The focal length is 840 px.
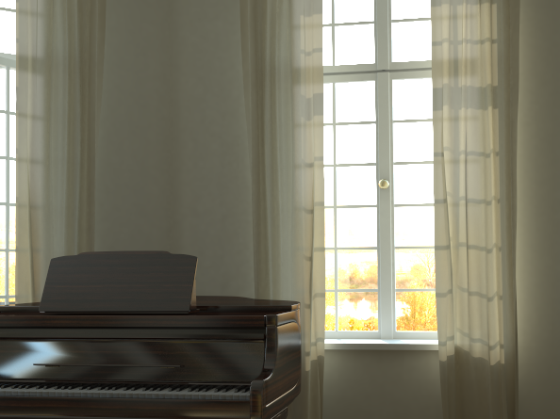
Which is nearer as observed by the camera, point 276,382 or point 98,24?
point 276,382

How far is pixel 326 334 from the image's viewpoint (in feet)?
18.8

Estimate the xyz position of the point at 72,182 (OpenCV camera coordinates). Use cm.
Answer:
(-127, -17, 523)

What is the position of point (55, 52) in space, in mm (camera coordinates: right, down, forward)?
(-1369, -960, 5227)

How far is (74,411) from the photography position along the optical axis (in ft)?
11.4

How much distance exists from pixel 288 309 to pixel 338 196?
2.11 m

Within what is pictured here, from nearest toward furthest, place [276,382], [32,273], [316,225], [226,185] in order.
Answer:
[276,382], [32,273], [316,225], [226,185]

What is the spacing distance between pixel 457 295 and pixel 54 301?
2510mm

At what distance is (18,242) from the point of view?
16.5 ft

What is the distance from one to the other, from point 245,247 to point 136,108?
118cm

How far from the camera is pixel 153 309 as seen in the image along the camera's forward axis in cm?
371

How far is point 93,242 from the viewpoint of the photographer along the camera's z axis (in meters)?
5.22

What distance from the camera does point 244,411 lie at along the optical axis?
3309 millimetres

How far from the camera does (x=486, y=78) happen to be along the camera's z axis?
16.8ft

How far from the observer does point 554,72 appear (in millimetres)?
5199

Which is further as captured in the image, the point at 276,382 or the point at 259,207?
the point at 259,207

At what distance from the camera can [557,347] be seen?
16.7 ft

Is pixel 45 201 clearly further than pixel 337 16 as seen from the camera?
No

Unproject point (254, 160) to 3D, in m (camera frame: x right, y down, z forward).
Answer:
(-0.16, -0.31, 5.39)

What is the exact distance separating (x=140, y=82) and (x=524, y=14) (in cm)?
255

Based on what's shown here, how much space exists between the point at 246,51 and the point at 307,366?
207 cm

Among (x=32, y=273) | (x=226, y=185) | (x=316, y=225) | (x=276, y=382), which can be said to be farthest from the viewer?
(x=226, y=185)

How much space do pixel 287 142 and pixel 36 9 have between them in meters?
1.71
